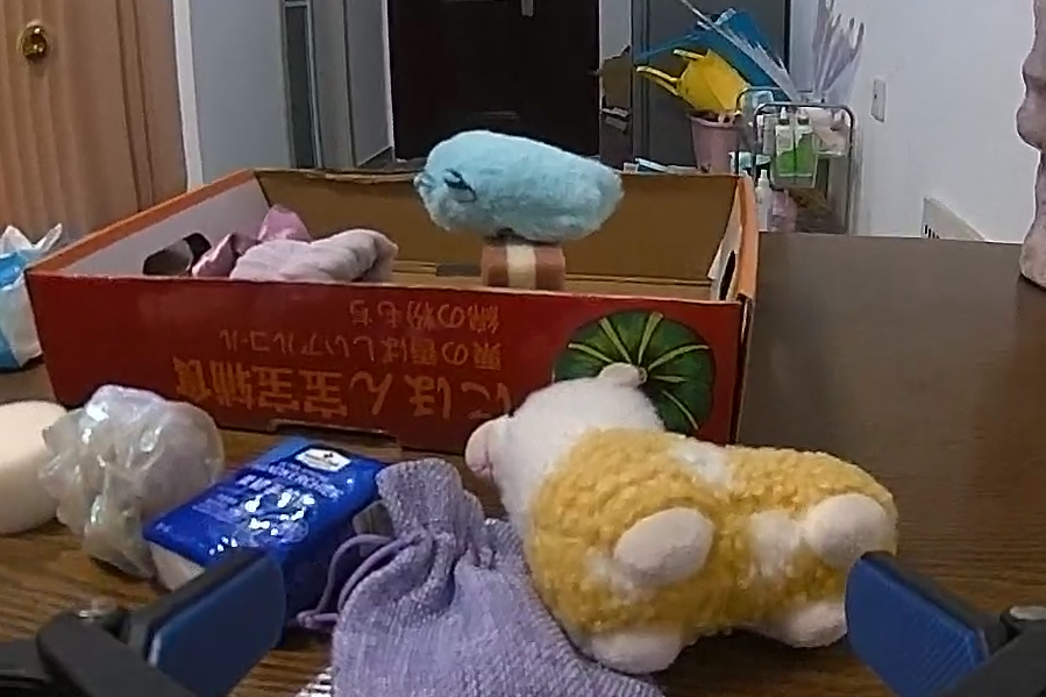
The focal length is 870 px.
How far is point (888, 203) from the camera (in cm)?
173.2
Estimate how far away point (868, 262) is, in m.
0.57
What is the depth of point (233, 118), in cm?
292.2
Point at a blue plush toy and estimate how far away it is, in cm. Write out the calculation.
Position in the image: (520, 190)
Opposite edges: (509, 239), (527, 138)
Apparent size = √((527 − 509)² + (239 − 138)²) = 103 px
Physical size ≈ 4.4 cm
Depth = focal length × physical size / apparent size = 870 × 4.4 / 103 = 37.2 cm
